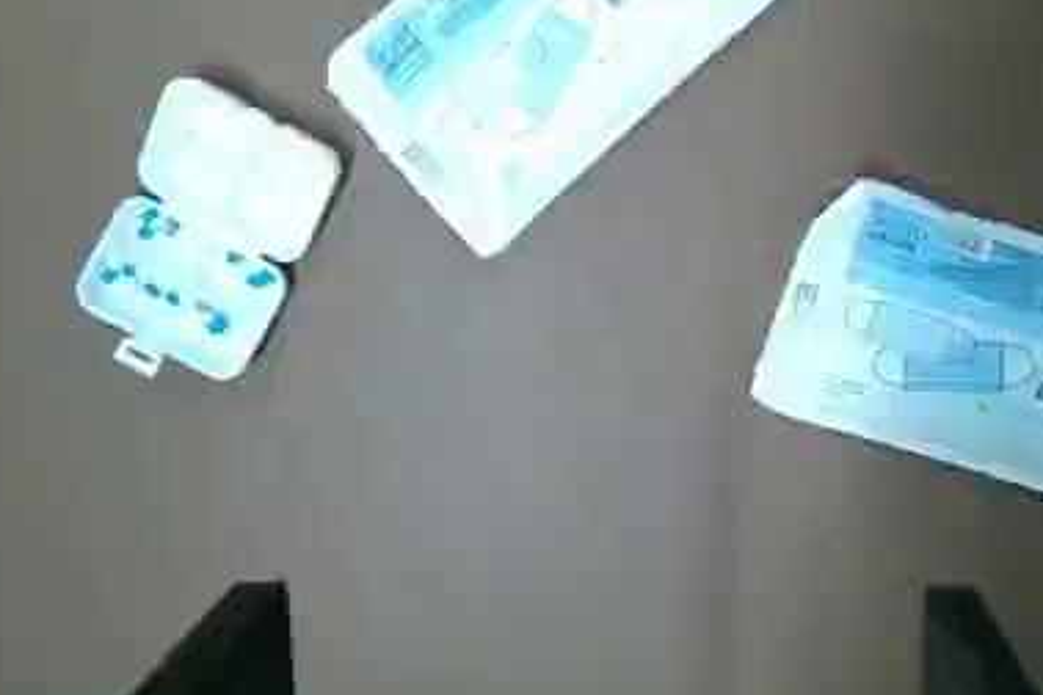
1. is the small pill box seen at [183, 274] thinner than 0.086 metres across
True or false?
false
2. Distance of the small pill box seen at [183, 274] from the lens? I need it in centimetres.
approximately 63.4 centimetres
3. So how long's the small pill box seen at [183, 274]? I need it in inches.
approximately 6.9 inches
